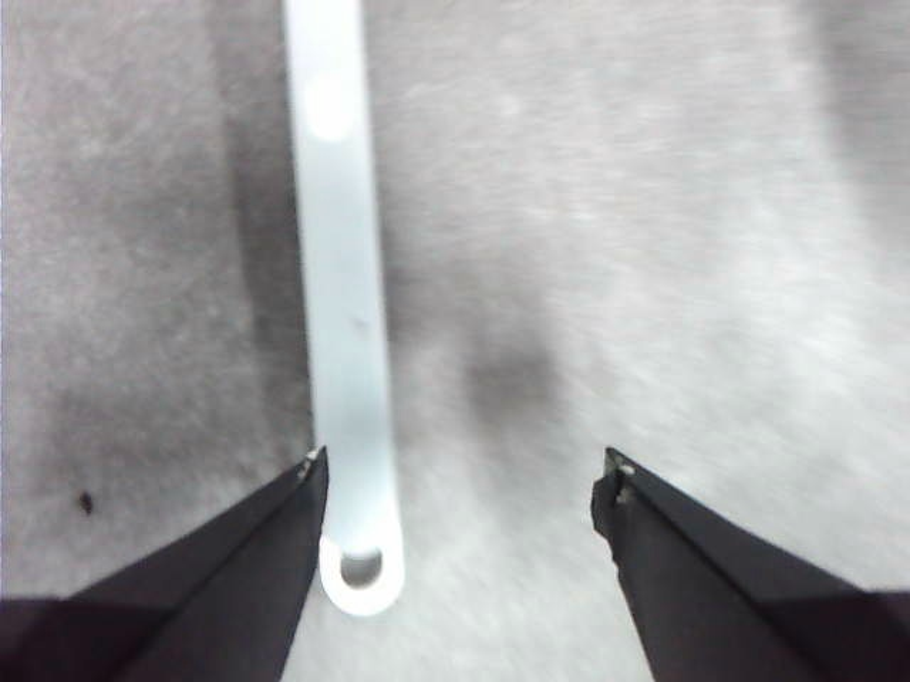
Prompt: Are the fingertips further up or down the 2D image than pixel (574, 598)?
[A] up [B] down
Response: A

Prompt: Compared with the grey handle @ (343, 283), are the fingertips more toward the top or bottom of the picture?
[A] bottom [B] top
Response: A

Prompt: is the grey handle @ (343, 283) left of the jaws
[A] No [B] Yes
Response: B

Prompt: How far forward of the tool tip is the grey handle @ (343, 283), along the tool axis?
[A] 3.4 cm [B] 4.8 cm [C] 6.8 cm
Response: B

